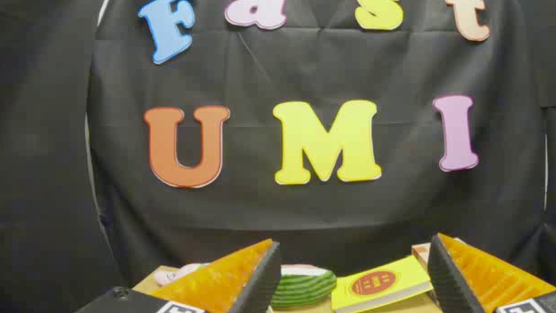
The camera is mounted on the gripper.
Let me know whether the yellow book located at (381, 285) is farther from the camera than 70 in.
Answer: nope
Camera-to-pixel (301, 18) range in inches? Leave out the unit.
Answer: 35.5
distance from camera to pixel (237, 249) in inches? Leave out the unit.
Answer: 38.0
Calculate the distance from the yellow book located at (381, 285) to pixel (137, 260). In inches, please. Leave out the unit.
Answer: 37.0
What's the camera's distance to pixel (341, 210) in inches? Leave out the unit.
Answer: 36.1
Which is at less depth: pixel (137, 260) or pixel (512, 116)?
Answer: pixel (512, 116)
